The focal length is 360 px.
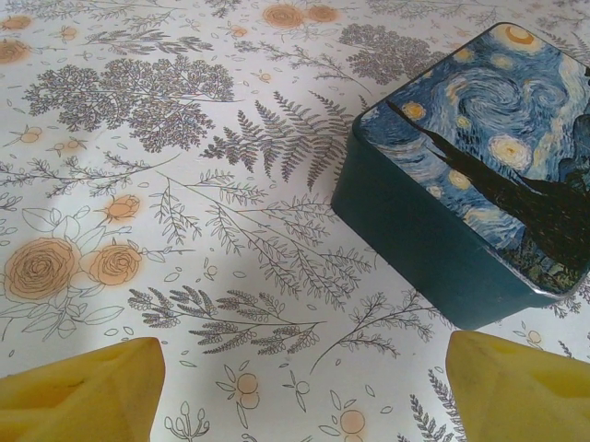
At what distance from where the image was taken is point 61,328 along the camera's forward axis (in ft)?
0.630

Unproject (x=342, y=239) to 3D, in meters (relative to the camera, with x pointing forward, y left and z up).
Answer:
(0.238, -0.029, -0.012)

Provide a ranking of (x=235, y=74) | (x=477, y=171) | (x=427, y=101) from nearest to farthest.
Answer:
(x=477, y=171), (x=427, y=101), (x=235, y=74)

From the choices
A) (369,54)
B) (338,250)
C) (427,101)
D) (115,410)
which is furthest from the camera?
(369,54)

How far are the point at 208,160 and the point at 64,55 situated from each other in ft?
0.542

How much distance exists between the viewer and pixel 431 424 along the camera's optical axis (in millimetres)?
188

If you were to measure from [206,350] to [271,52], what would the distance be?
0.857ft

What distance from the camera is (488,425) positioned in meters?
0.076

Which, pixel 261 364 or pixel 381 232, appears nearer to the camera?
pixel 261 364

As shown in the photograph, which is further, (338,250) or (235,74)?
(235,74)

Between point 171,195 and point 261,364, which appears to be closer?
point 261,364

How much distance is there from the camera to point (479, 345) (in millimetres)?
80

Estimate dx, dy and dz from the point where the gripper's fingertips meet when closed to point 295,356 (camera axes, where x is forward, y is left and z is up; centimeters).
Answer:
(10.4, 0.3, -4.0)

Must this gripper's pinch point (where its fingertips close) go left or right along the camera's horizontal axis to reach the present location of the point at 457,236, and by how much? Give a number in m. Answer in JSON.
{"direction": "right", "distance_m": 0.073}

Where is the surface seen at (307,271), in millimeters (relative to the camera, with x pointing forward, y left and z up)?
(224, -6, -31)

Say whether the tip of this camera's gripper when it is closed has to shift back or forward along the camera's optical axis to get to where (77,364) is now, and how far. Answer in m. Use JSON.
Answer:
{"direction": "back", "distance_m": 0.017}

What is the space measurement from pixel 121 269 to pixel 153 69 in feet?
0.586

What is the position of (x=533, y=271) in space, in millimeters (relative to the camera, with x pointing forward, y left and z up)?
(155, -102, -22)

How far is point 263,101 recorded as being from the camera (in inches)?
11.52

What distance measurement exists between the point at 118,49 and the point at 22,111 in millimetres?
94

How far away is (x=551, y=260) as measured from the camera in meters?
0.159

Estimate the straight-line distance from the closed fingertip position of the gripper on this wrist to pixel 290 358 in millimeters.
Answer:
112

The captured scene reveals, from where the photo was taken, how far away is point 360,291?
0.221m

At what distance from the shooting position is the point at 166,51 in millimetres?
311

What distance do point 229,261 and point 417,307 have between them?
119mm

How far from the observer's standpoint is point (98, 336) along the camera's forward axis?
192mm

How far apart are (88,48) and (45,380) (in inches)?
12.57
